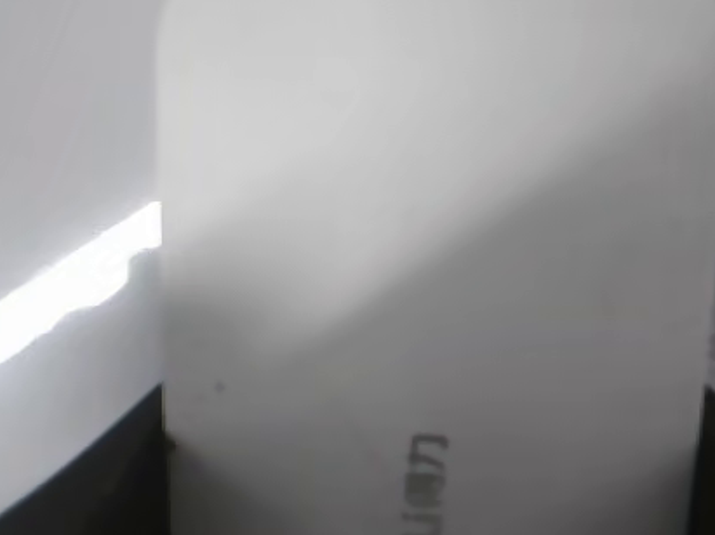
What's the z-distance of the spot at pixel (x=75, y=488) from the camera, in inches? 3.5 in
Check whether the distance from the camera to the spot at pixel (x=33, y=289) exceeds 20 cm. no
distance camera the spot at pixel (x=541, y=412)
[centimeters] 9.2 cm
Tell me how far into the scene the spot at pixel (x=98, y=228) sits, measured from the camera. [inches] 6.2 in
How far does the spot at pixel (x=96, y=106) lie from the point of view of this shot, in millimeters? 152 mm
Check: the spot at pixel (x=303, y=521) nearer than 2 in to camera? no
